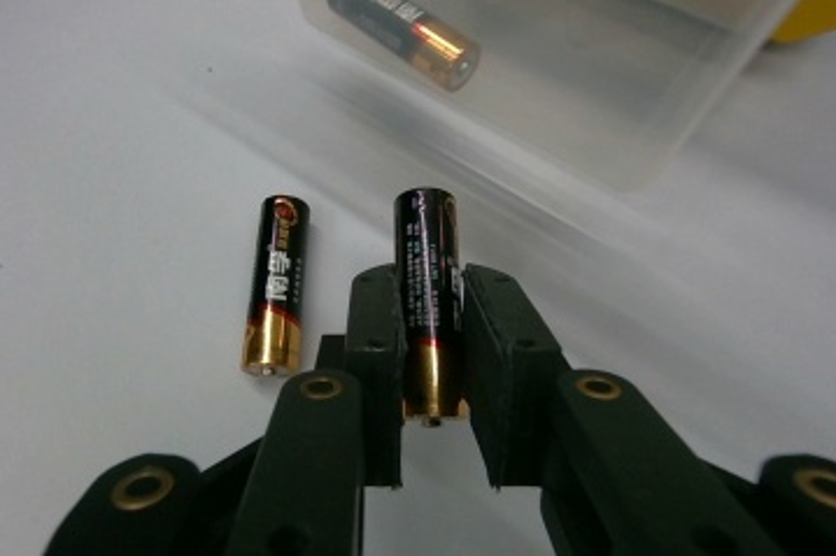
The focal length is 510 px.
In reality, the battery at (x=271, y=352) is 1.3 cm wide.
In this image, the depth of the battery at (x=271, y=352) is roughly 12.5 cm.
